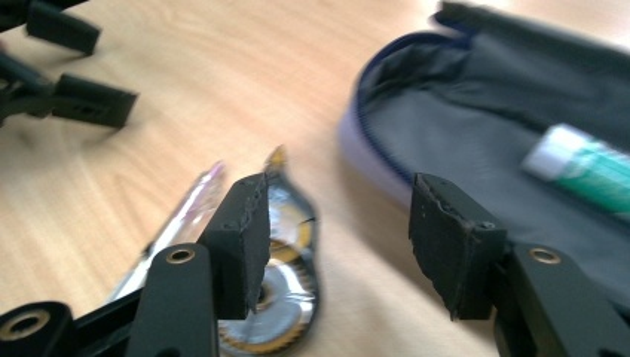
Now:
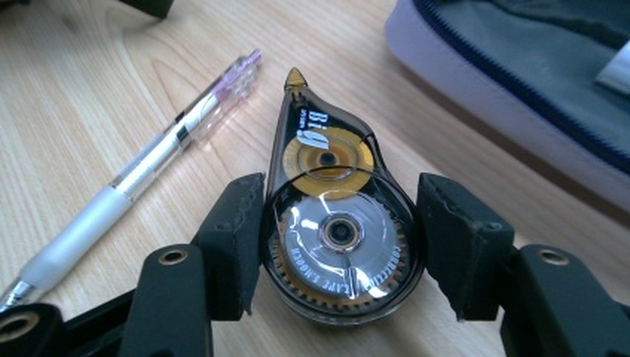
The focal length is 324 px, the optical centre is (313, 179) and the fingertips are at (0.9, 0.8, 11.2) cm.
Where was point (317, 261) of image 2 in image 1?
out of view
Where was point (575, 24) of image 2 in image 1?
[502, 111]
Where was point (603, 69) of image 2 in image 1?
[527, 156]
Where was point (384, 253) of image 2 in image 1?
out of view
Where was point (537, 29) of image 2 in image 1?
[470, 117]
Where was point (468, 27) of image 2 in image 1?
[406, 125]
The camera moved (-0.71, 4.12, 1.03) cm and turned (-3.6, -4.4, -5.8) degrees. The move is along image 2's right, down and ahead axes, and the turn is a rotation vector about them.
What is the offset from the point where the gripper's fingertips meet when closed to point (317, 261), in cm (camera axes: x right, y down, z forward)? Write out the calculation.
Match in image 1: out of view, so can't triangulate
Depth ≈ 8.5 cm
Right of the camera = (x − centre x) × depth / focal length = (317 − 313) × 8.5 / 324 = 0.1 cm
Down from the camera = (y − centre y) × depth / focal length = (261 − 179) × 8.5 / 324 = 2.2 cm
From the fingertips = (right, down, depth) − fingertips = (0.1, 2.2, 8.5) − (0.9, 0.8, 11.2) = (-0.8, 1.4, -2.7) cm
Between the fingers? maybe
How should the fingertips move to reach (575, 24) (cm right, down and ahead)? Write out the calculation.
Match in image 1: (502, 111)
Lens distortion: small
Without the rotation = (502, 111) rotated by (3.6, 4.4, 5.8) degrees = (547, 108)
Parallax in y = 108 − 24 = 84 px
Pixels from centre = 108 − 179 = -71 px
Depth = (focal length × move down − pixels from centre × move ahead) / parallax = (324 × 4.12 − (-71) × 1.03) / 84 = (1334.88 − (-73.13)) / 84 = 1408.01 / 84 = 16.8 cm
Right of the camera ≈ 13.8 cm
Down from the camera ≈ -8.1 cm
From the fingertips = (right, down, depth) − fingertips = (13.8, -8.1, 16.8) − (0.9, 0.8, 11.2) = (12.9, -8.9, 5.6) cm
Between the fingers? no
